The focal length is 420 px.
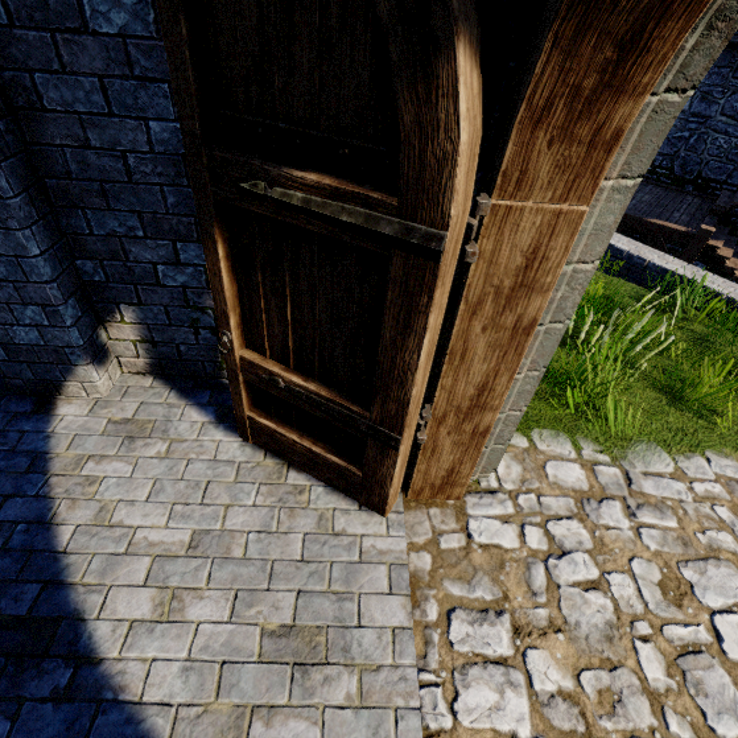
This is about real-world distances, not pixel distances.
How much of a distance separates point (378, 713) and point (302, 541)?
3.34 feet

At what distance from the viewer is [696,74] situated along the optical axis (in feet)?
5.10

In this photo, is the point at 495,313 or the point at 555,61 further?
the point at 495,313

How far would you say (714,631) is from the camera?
2.66m

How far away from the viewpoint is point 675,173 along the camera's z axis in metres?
15.5

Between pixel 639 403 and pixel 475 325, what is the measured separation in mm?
3022

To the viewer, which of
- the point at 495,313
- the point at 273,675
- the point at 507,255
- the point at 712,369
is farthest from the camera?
the point at 712,369

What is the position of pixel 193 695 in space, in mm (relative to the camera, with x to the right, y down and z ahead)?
(-913, 1691, 2132)

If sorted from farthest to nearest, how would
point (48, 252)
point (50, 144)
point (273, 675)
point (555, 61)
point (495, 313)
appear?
point (48, 252) → point (50, 144) → point (273, 675) → point (495, 313) → point (555, 61)

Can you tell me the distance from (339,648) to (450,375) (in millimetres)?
1661

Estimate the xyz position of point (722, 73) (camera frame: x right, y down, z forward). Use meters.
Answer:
(10.95, -9.17, 13.63)

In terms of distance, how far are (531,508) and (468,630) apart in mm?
1040

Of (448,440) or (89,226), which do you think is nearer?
(448,440)

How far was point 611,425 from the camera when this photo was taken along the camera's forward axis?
12.5 feet

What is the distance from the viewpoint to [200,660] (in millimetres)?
2245

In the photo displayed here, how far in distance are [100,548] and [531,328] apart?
9.52 ft

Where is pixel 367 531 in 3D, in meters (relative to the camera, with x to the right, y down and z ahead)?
(-0.01, 1.12, 2.89)

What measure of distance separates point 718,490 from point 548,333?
7.97ft

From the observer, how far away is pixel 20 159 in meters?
2.51

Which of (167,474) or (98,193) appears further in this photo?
(167,474)

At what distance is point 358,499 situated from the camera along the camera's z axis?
2981mm

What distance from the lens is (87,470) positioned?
3.03m

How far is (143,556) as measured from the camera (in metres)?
2.62
